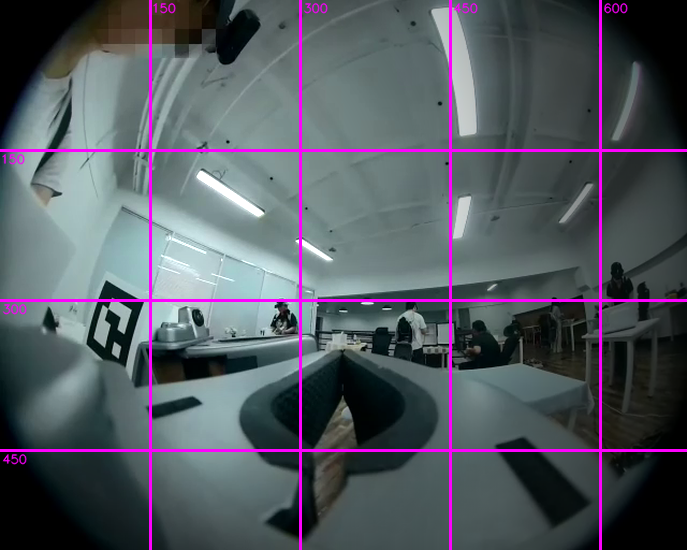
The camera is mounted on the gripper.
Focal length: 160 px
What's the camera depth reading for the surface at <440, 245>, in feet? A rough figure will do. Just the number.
13
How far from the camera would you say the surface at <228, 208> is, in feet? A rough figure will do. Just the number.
10
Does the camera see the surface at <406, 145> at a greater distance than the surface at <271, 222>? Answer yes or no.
No
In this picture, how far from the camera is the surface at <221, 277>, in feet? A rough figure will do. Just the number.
10
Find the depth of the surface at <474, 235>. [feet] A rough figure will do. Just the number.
12
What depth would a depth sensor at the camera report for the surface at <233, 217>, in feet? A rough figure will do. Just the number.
11
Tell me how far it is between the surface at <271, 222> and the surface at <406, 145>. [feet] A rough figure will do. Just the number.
12
